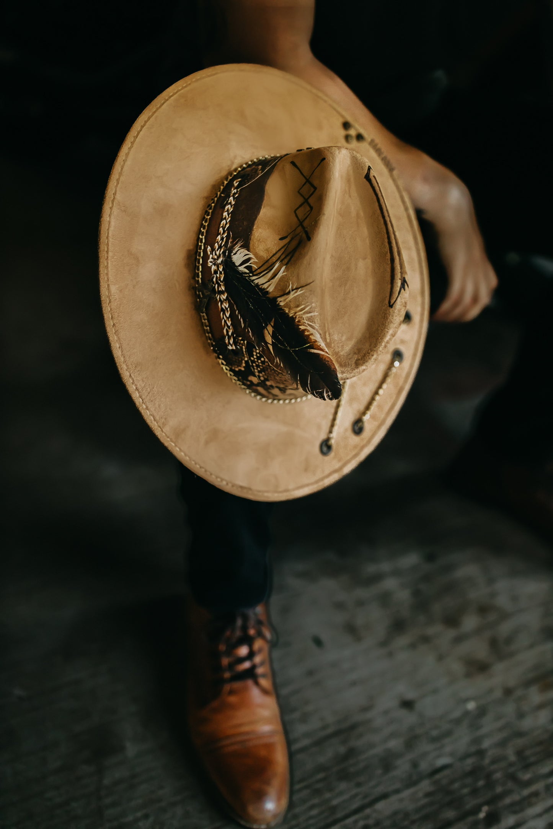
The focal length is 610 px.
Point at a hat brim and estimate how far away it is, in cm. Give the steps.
Position in the image: (166, 283)
Opposite edges: (196, 74), (272, 498)
Size in the image = √((272 - 196)² + (498 - 74)²) = 431 px
True size ≈ 36.7 cm
Distance from the camera = focal length · true size / size in the image = 610 · 36.7 / 431 = 51.9 cm
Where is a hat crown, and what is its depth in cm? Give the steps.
Position in the image: (302, 273)
Opposite edges: (289, 395), (312, 149)
Size in the image = √((312 - 289)² + (395 - 149)²) = 247 px
True size ≈ 19.0 cm
Distance from the camera = focal length · true size / size in the image = 610 · 19.0 / 247 = 46.9 cm
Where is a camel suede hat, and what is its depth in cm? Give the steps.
Position in the image: (262, 283)
Opposite edges: (225, 67), (298, 495)
Size in the image = √((298 - 225)² + (495 - 67)²) = 434 px
True size ≈ 35.5 cm
Distance from the camera = focal length · true size / size in the image = 610 · 35.5 / 434 = 49.9 cm
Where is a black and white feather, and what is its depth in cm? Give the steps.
Position in the image: (278, 321)
Opposite edges: (228, 246), (331, 399)
Size in the image = √((331 - 228)² + (399 - 246)²) = 184 px
True size ≈ 13.9 cm
Distance from the camera = focal length · true size / size in the image = 610 · 13.9 / 184 = 46.1 cm
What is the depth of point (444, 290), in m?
0.685
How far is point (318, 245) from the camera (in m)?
0.444
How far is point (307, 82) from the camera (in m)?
0.562
